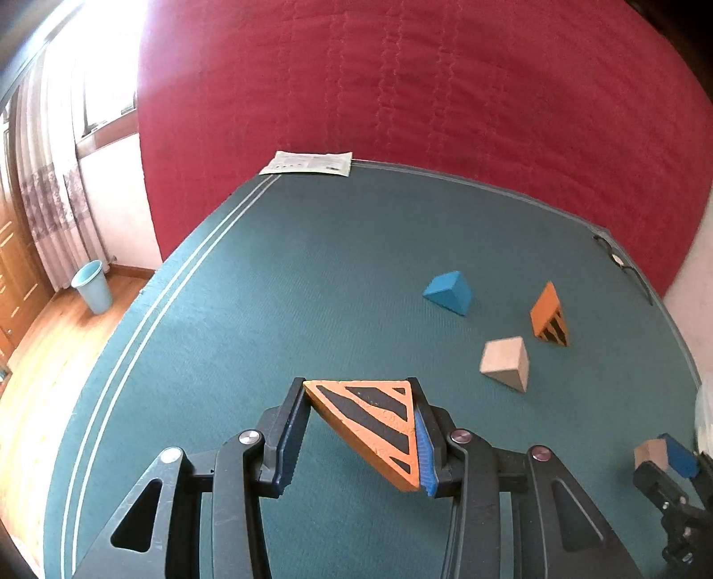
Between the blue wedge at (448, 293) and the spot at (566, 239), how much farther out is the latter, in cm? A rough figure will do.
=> 14 centimeters.
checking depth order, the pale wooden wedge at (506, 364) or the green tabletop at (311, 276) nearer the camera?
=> The pale wooden wedge.
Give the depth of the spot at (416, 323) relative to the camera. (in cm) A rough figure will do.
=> 20 centimeters.
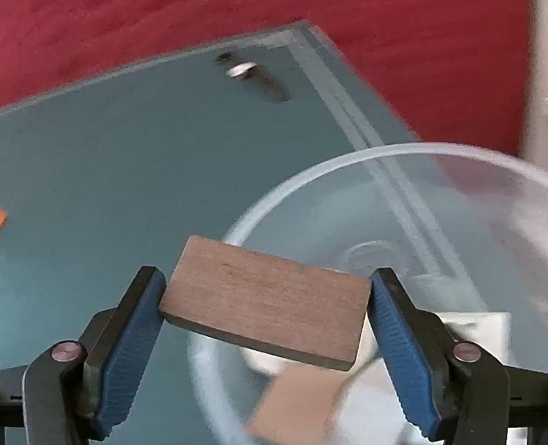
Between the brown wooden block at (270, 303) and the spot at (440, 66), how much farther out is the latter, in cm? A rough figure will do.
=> 57 centimeters.
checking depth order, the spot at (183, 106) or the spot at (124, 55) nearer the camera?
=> The spot at (183, 106).
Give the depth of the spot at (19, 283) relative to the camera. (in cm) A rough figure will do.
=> 26 centimeters.
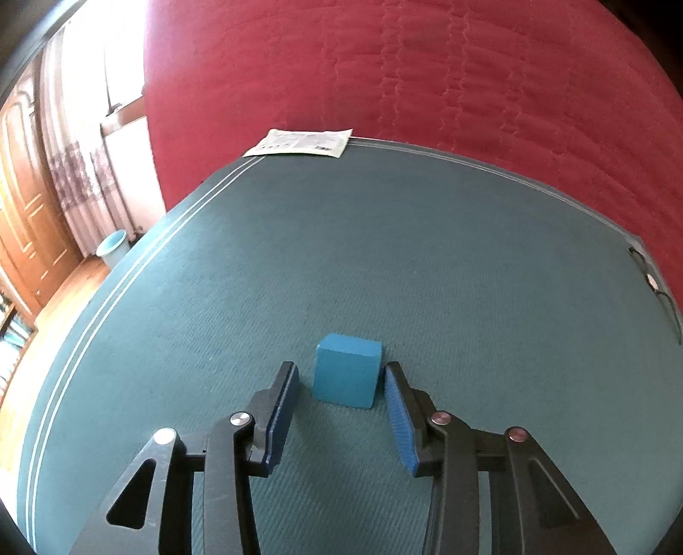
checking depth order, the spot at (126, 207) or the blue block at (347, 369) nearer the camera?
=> The blue block at (347, 369).
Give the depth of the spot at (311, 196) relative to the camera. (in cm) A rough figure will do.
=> 25 centimeters.
